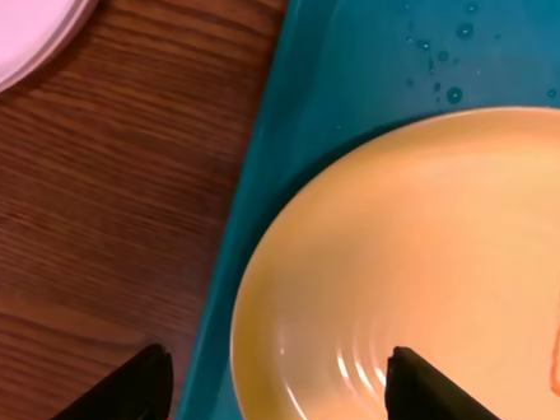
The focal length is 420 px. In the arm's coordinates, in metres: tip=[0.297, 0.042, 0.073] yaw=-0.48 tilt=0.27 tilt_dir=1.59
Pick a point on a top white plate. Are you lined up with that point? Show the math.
Top white plate: pixel (418, 252)
Going straight down, the gripper lands at: (300, 268)
Offset right in the picture ≈ 0.045 m
Offset up in the picture ≈ 0.007 m
Picture right, in the arm's axes = (cos(yaw), sin(yaw)) = (cos(-0.48), sin(-0.48)) = (0.887, -0.462)
Picture up, in the arm's axes = (-sin(yaw), cos(yaw)) = (0.462, 0.887)
Move = offset right * picture right + offset up * picture up = 0.045 * (0.887, -0.462) + 0.007 * (0.462, 0.887) = (0.043, -0.015) m
Goal = tip + move = (0.297, 0.042) + (0.043, -0.015) = (0.340, 0.027) m
Length of the move = sqrt(0.043^2 + (-0.015)^2) = 0.046 m
Lined up (within 0.02 m)? 0.046 >= 0.02, so no
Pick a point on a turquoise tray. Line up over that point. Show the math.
Turquoise tray: pixel (395, 57)
Going straight down, the gripper lands at: (300, 268)
Offset right in the picture ≈ 0.032 m
Offset up in the picture ≈ 0.079 m
Picture right, in the arm's axes = (cos(yaw), sin(yaw)) = (cos(-0.48), sin(-0.48)) = (0.887, -0.462)
Picture up, in the arm's axes = (-sin(yaw), cos(yaw)) = (0.462, 0.887)
Move = offset right * picture right + offset up * picture up = 0.032 * (0.887, -0.462) + 0.079 * (0.462, 0.887) = (0.065, 0.055) m
Goal = tip + move = (0.297, 0.042) + (0.065, 0.055) = (0.362, 0.097) m
Length of the move = sqrt(0.065^2 + 0.055^2) = 0.085 m
Lined up to begin with (within 0.02 m)? 0.085 >= 0.02, so no
